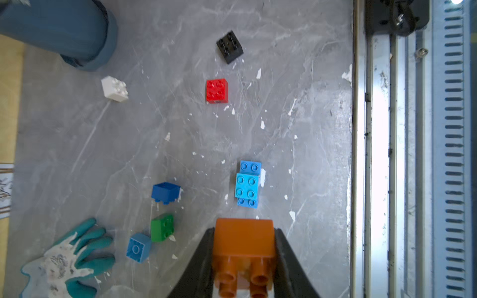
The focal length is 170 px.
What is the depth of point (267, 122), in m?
0.268
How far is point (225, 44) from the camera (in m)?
0.268
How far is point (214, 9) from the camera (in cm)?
29.7
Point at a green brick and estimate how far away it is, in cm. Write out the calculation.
Location: (163, 222)
Endpoints: (151, 228), (173, 227)
Apparent size = √((173 − 151)² + (228 − 227)²) = 22 px
Actual size ≈ 3.5 cm
Depth = focal length × actual size ÷ apparent size = 170 × 3.5 ÷ 22 = 27.0 cm
